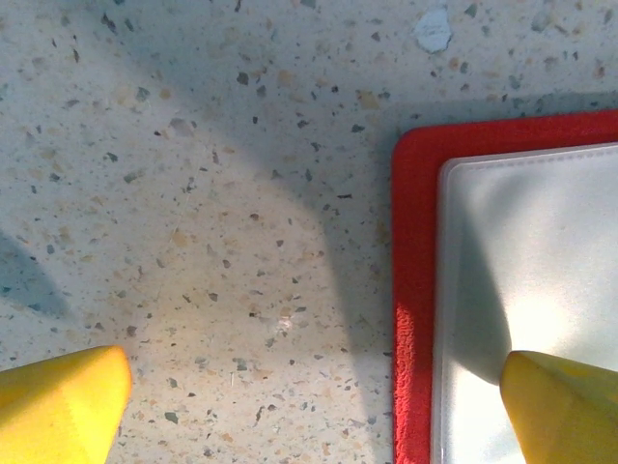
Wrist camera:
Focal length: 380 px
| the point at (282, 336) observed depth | 9.7 centimetres |
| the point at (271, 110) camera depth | 8.0 centimetres |
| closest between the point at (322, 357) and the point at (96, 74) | the point at (96, 74) |
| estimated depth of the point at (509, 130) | 7.9 centimetres |
